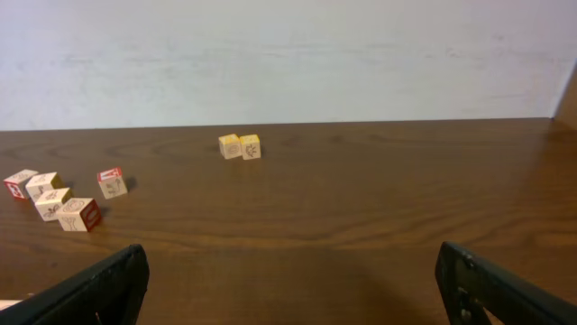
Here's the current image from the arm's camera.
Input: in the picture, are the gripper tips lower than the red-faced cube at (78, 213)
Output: yes
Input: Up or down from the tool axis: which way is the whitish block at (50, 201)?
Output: down
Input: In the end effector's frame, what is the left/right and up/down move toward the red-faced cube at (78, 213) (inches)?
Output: 9 inches left; 5 inches down
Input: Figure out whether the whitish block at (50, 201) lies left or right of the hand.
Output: left
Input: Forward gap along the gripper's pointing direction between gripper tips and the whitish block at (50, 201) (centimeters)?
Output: 23 centimeters
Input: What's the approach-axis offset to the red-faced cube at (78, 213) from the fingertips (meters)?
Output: 0.21 meters
